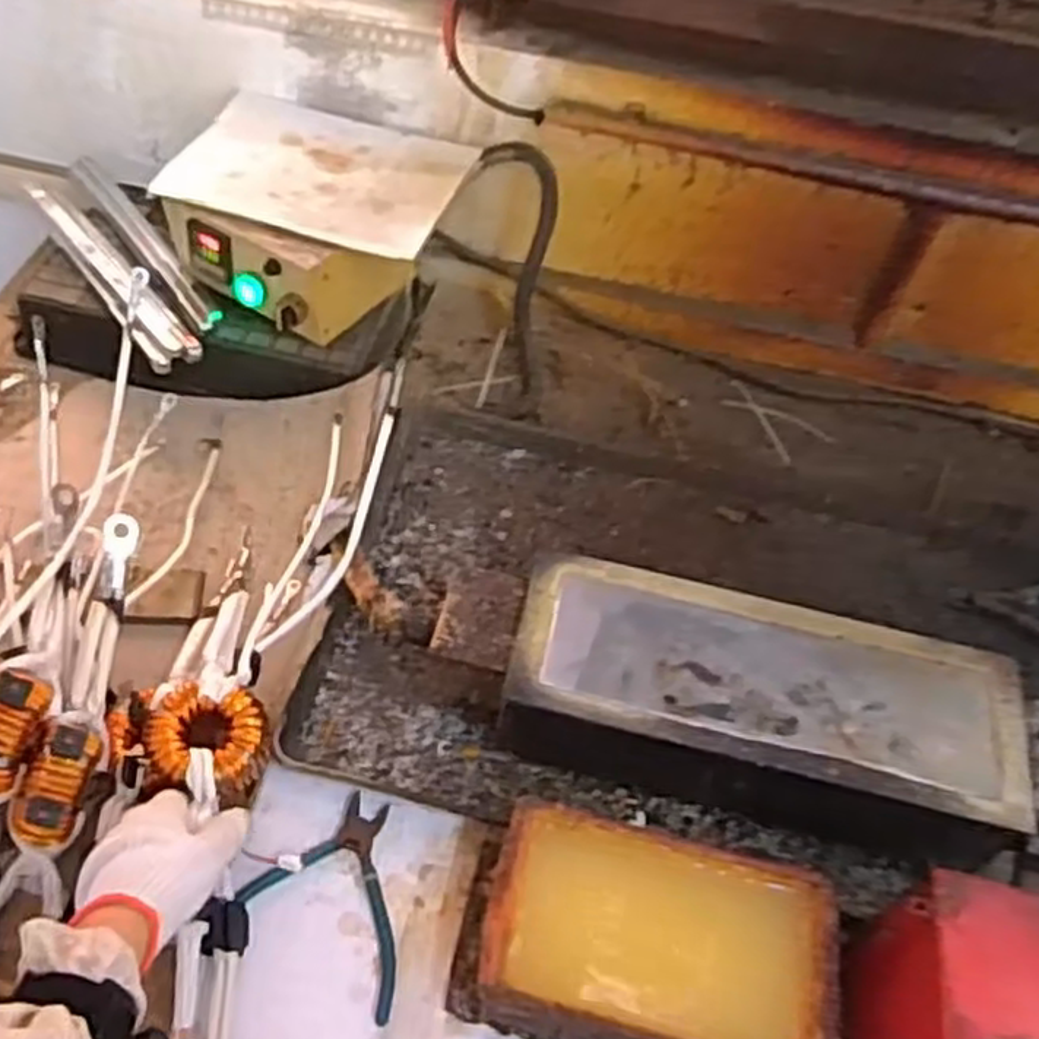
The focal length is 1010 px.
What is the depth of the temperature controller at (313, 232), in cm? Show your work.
Endpoints: (183, 148), (414, 275)
Actual span ≈ 25.0 cm
Span in pixels = √((414 − 183)² + (275 − 148)²) = 264 px
Distance = focal length × actual span ÷ span in pixels = 1010 × 25.0 ÷ 264 = 95.6 cm
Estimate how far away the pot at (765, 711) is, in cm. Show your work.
Endpoints: (511, 650), (1033, 775)
Actual span ≈ 38.0 cm
Span in pixels = √((1033 − 511)² + (775 − 650)²) = 537 px
Distance = focal length × actual span ÷ span in pixels = 1010 × 38.0 ÷ 537 = 71.5 cm
